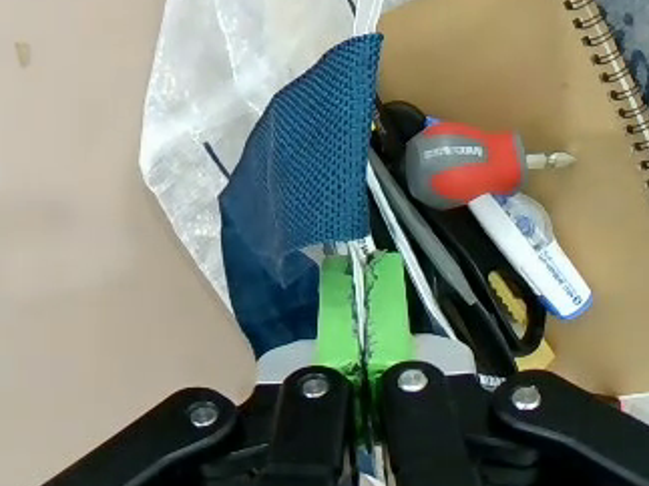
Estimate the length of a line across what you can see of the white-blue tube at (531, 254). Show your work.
Physical size ≈ 1.7 cm
Opposite edges: (513, 269), (554, 237)
Size in pixels = √((554 - 513)² + (269 - 237)²) = 52 px
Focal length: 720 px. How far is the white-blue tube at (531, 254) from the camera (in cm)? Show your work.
Depth = focal length · physical size / size in pixels = 720 · 1.7 / 52 = 23.5 cm
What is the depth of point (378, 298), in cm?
13.1
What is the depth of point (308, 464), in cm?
8.9
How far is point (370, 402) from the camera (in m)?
0.115
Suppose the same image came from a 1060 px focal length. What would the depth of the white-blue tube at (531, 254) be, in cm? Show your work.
Depth = focal length · physical size / size in pixels = 1060 · 1.7 / 52 = 34.7 cm
